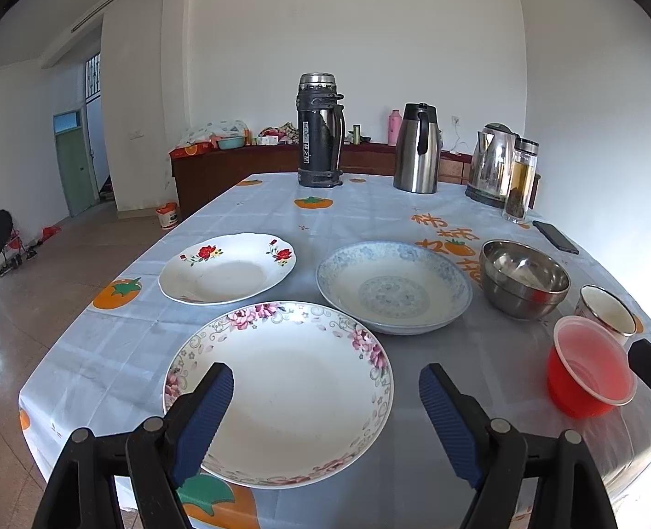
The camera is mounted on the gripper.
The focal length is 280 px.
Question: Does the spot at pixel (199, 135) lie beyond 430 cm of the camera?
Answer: nope

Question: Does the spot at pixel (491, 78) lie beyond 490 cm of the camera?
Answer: nope

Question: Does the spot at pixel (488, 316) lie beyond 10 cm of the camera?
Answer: yep

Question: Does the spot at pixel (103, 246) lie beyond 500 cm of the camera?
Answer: nope

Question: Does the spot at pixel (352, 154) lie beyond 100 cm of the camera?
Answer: yep

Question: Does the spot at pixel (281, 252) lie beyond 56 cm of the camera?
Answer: nope

